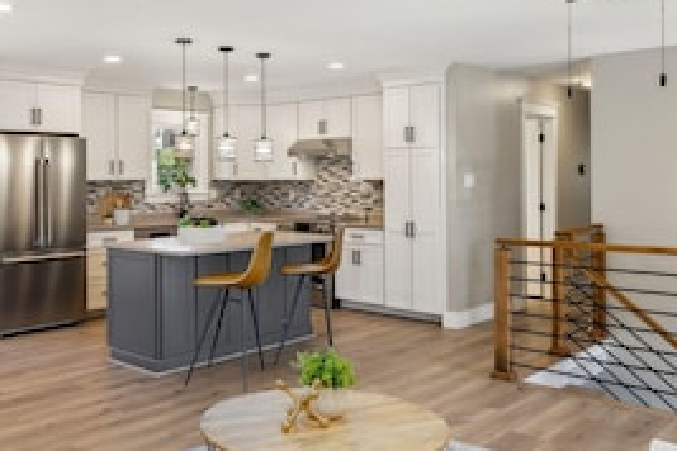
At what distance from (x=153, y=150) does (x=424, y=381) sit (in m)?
4.29

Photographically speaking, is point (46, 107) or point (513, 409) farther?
point (46, 107)

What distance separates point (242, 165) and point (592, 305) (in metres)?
4.08

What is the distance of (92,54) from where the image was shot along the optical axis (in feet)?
18.3

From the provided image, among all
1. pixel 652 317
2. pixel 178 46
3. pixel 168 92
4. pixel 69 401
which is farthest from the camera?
pixel 168 92

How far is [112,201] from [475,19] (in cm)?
447

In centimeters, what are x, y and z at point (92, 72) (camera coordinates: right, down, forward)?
(-239, -148, 657)

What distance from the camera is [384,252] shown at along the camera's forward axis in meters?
7.25

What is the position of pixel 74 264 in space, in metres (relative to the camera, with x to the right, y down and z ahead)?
(-2.42, 0.35, 6.33)

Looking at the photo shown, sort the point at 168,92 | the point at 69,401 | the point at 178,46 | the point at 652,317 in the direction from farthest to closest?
1. the point at 168,92
2. the point at 652,317
3. the point at 178,46
4. the point at 69,401

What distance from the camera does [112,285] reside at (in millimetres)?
5243

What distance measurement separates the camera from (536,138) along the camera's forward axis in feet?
27.0

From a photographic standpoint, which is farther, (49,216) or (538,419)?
(49,216)

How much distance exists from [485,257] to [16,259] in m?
4.35

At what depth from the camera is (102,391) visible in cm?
448

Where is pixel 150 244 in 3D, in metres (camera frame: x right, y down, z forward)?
(-1.36, 0.13, 5.02)

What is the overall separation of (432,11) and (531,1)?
1.88ft

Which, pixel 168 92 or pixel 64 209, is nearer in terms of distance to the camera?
pixel 64 209

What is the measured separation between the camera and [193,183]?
8350 mm

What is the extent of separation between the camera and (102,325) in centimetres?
646

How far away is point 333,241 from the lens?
538cm

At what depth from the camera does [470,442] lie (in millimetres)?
3931

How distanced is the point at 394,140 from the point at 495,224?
1322 mm
